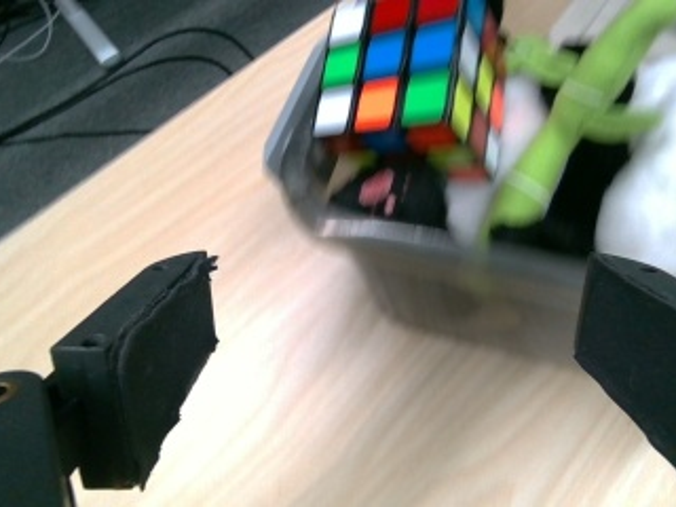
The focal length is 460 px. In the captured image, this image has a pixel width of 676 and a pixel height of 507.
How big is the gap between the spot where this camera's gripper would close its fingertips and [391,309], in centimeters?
14.1

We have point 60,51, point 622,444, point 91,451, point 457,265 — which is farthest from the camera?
point 60,51

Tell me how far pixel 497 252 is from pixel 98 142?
1448 millimetres

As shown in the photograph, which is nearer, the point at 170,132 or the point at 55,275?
the point at 55,275

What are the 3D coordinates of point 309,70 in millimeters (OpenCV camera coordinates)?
(-14, -91, 229)

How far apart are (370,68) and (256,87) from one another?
0.253m

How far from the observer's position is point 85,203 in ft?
1.197

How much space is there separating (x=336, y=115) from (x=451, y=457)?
179 mm

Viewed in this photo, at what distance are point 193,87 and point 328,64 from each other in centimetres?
136.0

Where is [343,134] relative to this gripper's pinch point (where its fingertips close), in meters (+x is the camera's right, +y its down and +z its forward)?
(-0.012, -0.052, 0.056)

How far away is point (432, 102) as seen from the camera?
15.3 cm

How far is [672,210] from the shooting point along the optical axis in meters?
0.159

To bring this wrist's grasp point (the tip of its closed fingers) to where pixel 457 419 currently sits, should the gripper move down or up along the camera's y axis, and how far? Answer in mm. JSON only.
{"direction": "down", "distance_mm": 81}

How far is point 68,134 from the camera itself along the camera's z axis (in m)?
1.388

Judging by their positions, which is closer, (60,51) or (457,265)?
(457,265)

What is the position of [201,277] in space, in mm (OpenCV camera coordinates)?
(-27, 5, 92)

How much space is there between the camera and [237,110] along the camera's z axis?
387 millimetres

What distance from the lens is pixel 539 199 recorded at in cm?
17.1

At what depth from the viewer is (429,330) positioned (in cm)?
26.4

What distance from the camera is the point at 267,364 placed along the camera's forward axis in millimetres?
276

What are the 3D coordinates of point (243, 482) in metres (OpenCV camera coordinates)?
(-0.050, 0.123, 0.246)

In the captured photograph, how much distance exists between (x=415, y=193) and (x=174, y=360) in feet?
0.384

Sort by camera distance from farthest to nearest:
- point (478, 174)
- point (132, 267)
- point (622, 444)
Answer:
point (132, 267)
point (622, 444)
point (478, 174)

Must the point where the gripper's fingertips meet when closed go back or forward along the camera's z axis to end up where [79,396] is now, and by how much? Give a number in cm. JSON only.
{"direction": "back", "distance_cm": 4.7}

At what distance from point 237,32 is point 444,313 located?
151.8 centimetres

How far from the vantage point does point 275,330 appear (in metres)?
0.285

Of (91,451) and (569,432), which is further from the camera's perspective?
(569,432)
